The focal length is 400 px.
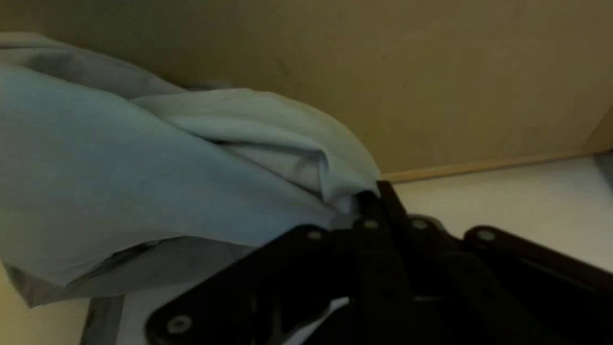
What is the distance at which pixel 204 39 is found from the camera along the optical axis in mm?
304

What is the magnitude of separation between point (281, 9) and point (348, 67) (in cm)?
7.8

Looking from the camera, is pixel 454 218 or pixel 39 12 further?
pixel 454 218

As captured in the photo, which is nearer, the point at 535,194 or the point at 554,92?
the point at 554,92

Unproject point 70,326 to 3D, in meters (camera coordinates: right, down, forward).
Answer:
(-0.272, 0.178, 0.459)

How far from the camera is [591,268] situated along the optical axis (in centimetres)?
10.8

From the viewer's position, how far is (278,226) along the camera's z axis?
0.182 meters

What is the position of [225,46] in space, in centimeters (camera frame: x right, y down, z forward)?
(-6.4, -9.8, 31.0)

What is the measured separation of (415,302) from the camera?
91mm

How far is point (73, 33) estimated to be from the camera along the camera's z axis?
0.290m

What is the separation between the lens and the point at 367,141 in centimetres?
42.5

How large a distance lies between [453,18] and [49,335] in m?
0.532

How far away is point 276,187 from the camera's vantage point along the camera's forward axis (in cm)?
17.6

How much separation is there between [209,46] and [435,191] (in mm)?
317

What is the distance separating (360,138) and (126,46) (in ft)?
0.768

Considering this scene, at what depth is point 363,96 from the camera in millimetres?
369

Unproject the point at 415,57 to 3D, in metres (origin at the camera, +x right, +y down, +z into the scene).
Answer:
(0.091, -0.096, 0.337)

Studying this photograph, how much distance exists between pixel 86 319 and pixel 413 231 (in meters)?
0.449

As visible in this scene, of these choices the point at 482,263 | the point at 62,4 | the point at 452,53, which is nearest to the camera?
the point at 482,263

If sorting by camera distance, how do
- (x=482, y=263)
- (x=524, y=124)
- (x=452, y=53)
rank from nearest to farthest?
(x=482, y=263) → (x=452, y=53) → (x=524, y=124)

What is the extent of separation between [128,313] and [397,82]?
37.6 centimetres

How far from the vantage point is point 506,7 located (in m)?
0.305

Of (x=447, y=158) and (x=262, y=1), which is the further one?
(x=447, y=158)
